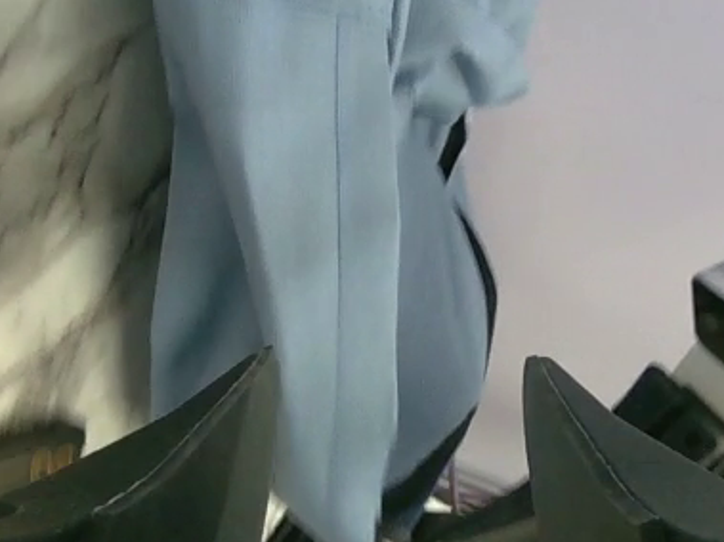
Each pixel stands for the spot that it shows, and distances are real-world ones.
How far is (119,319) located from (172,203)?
7.8 cm

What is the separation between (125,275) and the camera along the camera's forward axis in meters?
0.24

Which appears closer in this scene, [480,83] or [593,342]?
[480,83]

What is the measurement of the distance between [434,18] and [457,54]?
23 millimetres

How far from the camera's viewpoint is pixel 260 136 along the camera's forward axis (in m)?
0.17

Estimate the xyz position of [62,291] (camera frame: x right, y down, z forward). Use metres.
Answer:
(-0.084, 0.006, 0.218)

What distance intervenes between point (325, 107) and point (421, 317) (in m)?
0.17

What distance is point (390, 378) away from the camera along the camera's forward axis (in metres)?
0.21

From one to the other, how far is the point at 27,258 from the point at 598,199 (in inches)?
21.25

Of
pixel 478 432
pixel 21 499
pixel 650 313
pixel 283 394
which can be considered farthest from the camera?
pixel 478 432

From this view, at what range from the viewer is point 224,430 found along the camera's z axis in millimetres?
110

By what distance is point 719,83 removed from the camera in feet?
1.80

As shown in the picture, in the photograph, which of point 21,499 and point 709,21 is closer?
point 21,499

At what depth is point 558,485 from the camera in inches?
4.17

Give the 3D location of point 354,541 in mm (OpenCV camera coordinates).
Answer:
(-2, 80, 223)

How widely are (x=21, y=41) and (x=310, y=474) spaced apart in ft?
0.42

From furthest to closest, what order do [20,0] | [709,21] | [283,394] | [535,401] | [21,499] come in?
[709,21] → [283,394] → [20,0] → [535,401] → [21,499]

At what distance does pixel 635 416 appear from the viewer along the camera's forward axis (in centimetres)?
30.2

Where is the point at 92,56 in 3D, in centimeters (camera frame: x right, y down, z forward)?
(-6.7, -5.4, 19.4)

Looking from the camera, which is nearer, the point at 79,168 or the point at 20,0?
the point at 20,0

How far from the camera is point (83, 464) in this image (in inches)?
3.69

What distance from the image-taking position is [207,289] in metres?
0.20
